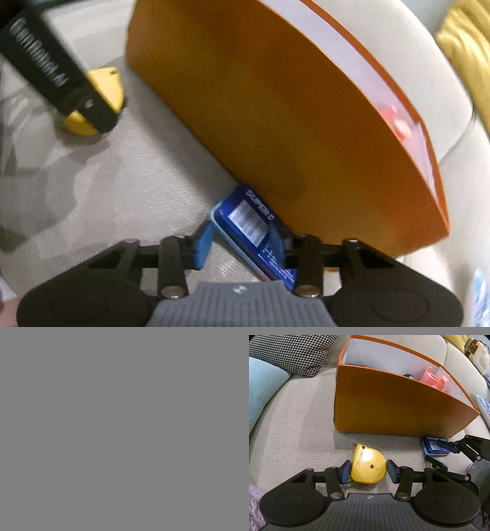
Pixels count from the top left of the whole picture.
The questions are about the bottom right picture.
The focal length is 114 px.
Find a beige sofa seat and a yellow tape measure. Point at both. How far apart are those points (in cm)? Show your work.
Beige sofa seat: pixel (294, 425), depth ≈ 17.0 cm
Yellow tape measure: pixel (368, 466), depth ≈ 13.9 cm
Gap in the image plane ≈ 14.3 cm
Depth gap = 17.0 - 13.9 = 3.1 cm
Straight-line distance = √(gap in the image plane² + depth gap²) = √(14.3² + 3.1²) = 14.6 cm
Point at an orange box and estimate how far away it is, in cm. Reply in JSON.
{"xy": [392, 403], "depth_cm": 13.6}
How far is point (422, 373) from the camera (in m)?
0.294
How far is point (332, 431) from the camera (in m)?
0.184
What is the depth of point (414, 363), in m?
0.266
